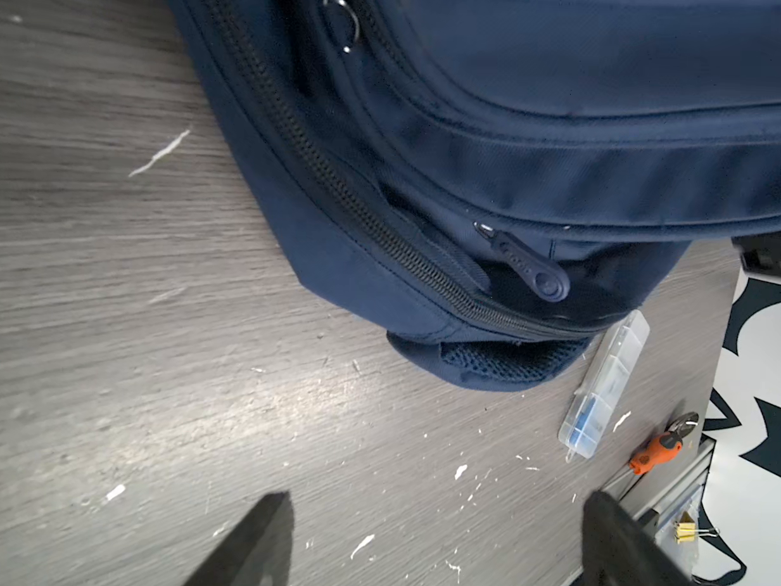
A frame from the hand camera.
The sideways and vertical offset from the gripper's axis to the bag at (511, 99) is 3 centimetres to the right and 8 centimetres up.
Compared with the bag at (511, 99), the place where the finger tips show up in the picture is lower.
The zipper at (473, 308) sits 8 centimetres from the gripper's fingertips.
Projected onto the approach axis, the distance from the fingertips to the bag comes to 7 centimetres.
